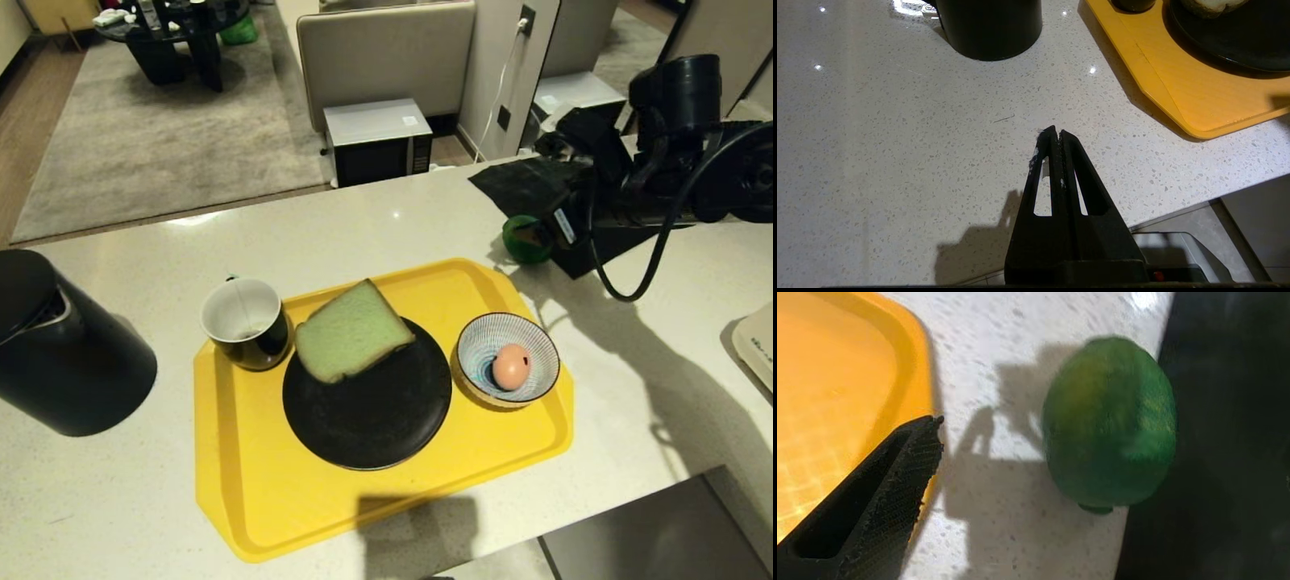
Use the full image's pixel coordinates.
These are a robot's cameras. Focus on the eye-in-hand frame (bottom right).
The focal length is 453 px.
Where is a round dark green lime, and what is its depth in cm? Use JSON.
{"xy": [1109, 421], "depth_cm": 19.4}
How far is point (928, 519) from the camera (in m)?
0.226
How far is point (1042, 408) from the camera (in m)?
0.245
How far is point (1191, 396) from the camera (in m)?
0.271
